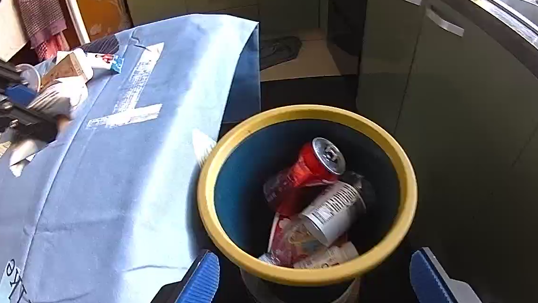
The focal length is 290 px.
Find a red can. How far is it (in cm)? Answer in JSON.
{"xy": [319, 164], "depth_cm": 34.3}
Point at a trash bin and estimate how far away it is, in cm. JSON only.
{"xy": [265, 144], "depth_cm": 37.9}
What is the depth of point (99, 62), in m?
0.343
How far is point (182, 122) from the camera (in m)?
0.303
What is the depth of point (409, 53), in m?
0.678
